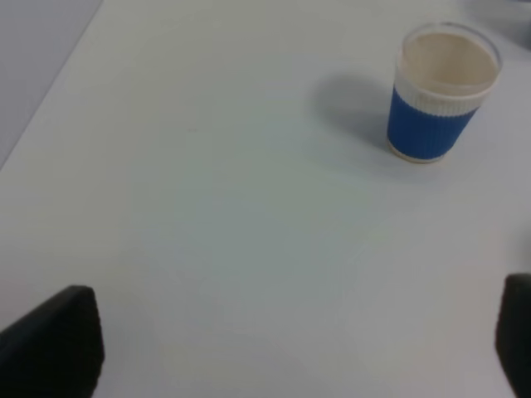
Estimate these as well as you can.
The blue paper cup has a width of 62 millimetres.
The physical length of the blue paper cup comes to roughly 107 millimetres.
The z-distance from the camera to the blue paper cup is 350 millimetres.
